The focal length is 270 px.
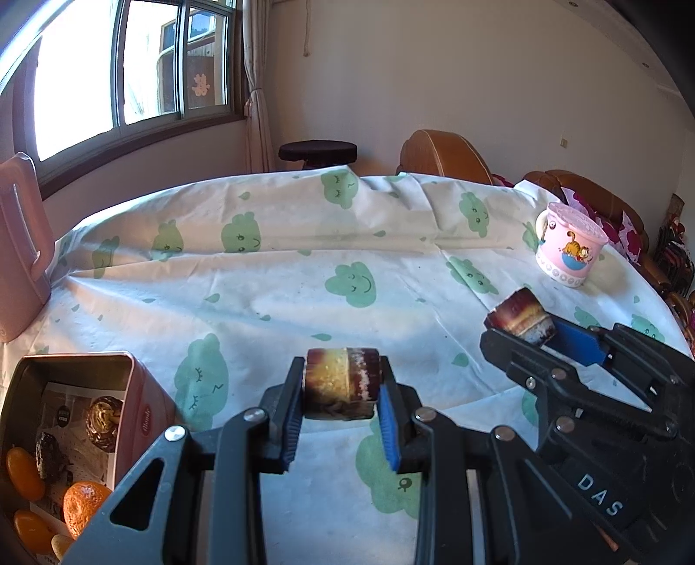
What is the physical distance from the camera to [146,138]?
0.88m

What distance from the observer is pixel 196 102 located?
1.25m

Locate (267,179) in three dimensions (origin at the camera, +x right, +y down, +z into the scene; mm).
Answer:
(-85, -139, 282)

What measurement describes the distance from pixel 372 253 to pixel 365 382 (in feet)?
0.63

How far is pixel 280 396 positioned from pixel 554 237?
0.35 m

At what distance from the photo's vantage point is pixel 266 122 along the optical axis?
5.833 ft

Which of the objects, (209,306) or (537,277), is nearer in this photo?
(209,306)

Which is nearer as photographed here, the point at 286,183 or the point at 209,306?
the point at 209,306

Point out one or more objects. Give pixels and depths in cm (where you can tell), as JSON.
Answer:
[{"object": "open pink tin", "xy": [74, 359]}, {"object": "pink lidded cartoon mug", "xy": [567, 248]}, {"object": "cloud-print tablecloth", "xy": [269, 278], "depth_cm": 23.3}]

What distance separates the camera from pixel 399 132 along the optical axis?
191.3cm

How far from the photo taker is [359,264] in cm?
25.7

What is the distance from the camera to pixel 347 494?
10.6 centimetres

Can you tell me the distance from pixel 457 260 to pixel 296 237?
0.17 metres

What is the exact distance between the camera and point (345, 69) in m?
1.60

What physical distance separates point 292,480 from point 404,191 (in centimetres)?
30.7

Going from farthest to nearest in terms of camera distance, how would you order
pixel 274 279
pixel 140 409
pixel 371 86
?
pixel 371 86
pixel 274 279
pixel 140 409

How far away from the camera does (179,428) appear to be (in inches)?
2.56

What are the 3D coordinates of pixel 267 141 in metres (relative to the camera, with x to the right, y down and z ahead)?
(-0.597, -1.289, 1.861)
